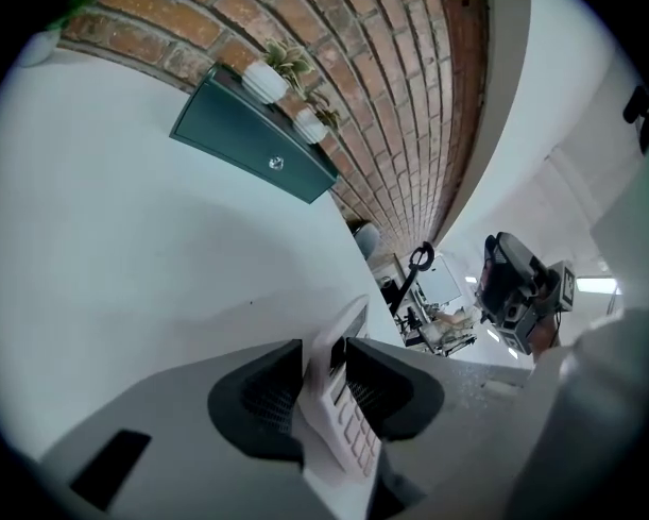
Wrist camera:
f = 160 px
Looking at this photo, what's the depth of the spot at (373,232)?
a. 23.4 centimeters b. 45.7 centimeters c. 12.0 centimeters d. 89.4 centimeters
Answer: d
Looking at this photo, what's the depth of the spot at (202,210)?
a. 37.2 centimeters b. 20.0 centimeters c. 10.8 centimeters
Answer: c
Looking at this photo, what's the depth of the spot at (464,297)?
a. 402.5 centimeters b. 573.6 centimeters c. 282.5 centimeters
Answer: c
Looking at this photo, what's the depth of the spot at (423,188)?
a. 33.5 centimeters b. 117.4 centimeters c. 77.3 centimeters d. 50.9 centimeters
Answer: c
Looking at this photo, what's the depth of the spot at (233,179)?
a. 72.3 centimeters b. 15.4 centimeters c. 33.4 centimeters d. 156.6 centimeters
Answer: b
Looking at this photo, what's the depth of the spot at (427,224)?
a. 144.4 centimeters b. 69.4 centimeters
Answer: a
